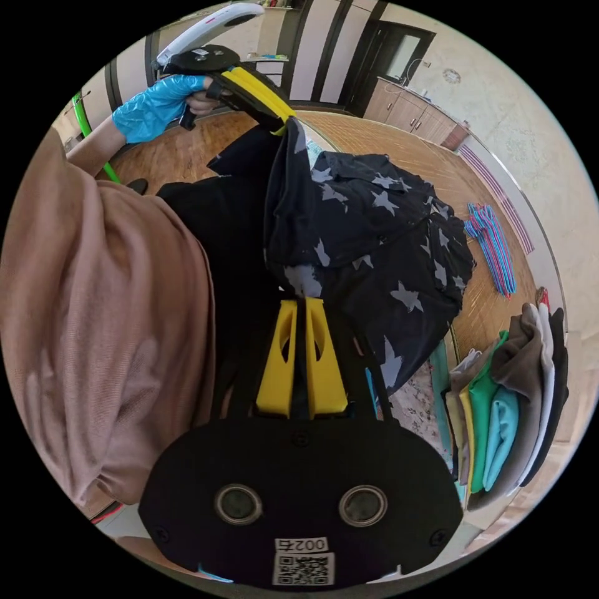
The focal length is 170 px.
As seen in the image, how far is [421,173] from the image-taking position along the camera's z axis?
489mm

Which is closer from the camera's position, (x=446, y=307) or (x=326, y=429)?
(x=326, y=429)

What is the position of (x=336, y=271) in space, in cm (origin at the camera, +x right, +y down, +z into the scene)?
(5.7, -5.2, 27.9)

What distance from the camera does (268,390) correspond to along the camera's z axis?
0.208 feet

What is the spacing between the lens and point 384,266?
299 millimetres

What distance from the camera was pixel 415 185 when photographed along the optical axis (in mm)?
389

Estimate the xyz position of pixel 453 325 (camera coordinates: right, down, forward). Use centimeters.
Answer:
(35.9, 5.2, 31.8)

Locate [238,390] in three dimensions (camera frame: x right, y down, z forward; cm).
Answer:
(-2.5, 3.5, 6.2)

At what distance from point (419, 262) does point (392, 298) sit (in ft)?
0.411

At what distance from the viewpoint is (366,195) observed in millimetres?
333

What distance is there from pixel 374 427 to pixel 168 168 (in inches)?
74.60

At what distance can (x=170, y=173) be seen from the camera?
94.9 cm

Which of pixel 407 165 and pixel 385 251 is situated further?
pixel 407 165

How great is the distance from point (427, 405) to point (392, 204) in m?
0.561

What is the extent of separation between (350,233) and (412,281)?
15.0 centimetres

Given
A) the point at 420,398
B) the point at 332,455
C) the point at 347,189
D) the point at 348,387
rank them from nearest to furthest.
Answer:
1. the point at 332,455
2. the point at 348,387
3. the point at 347,189
4. the point at 420,398

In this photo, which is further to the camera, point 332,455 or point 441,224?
point 441,224

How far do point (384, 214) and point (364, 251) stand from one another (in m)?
0.121

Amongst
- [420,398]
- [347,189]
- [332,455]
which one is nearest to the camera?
[332,455]

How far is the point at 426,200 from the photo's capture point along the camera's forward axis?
1.238ft

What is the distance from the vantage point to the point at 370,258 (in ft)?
0.982

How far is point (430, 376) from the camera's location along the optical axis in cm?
35.9
